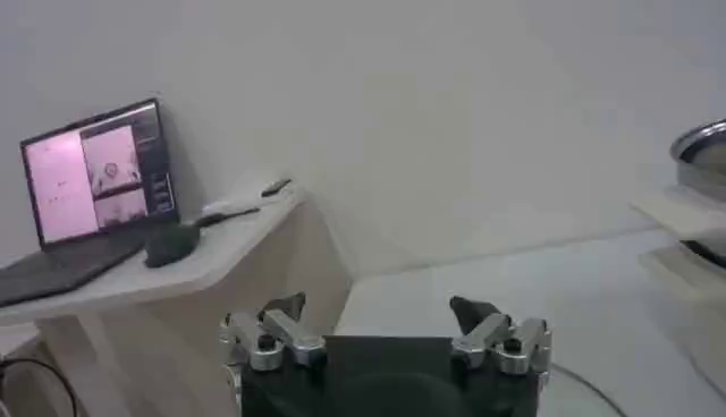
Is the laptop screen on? Yes, it's on.
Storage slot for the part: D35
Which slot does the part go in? The part goes in slot D35.
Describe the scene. A black and silver gripper is at the bottom of the view, in front of a plain pale wall. On the left, an open laptop and a dark mouse sit on a light-coloured surface. A round, shiny metal object is partly visible at the right edge.
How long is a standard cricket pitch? A standard cricket pitch is 22 yards long, or about 20 metres.
Kindly provide the distance between the mouse at [170, 240] and pixel [592, 281]. 61.1 cm
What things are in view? Laptop, dark mouse, robot gripper, round metal object, cables, white surfaces
